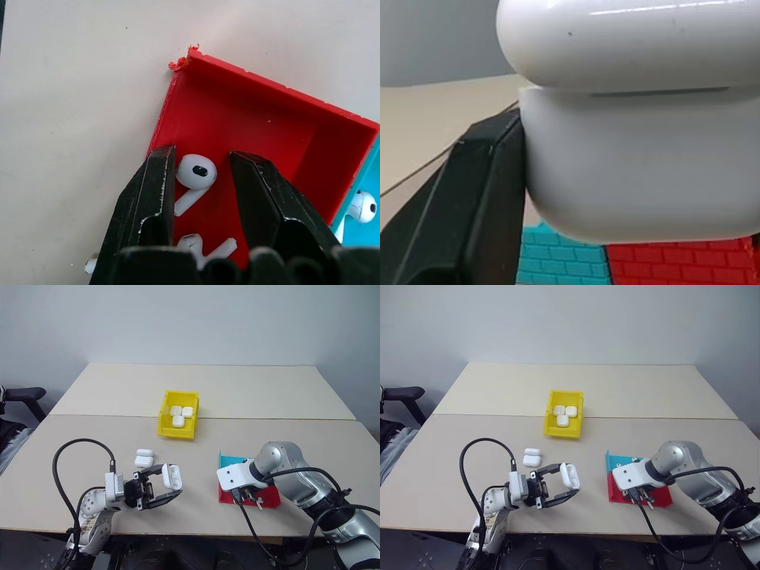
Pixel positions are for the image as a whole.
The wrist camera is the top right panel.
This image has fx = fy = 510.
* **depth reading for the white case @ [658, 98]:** 9 centimeters.
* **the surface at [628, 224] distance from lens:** 9 centimeters.
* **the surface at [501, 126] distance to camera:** 9 centimeters.
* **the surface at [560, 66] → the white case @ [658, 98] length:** 2 centimeters.
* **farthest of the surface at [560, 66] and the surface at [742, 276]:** The surface at [742, 276].
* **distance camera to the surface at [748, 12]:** 7 centimeters.
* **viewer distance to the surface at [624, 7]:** 7 centimeters.
